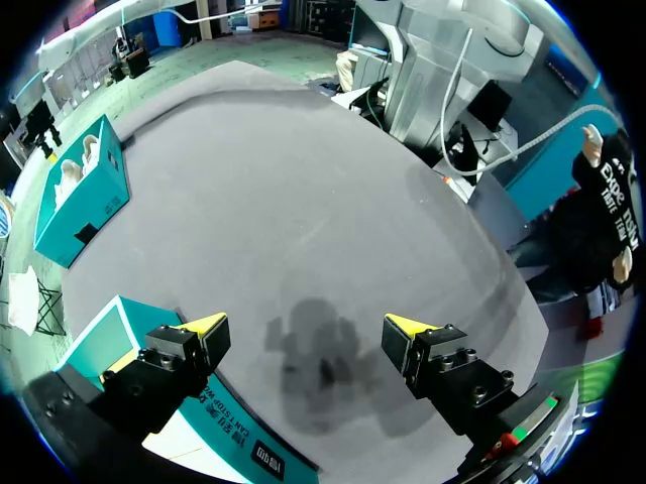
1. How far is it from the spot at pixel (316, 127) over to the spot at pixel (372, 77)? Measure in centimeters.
91.4 centimeters
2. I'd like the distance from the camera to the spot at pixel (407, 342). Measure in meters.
0.078 meters
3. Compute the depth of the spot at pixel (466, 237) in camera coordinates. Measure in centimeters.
38.8 centimeters
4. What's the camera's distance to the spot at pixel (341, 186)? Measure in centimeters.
40.8 centimeters
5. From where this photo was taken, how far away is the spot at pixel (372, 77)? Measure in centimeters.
96.4 centimeters
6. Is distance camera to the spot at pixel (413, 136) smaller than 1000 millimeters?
yes
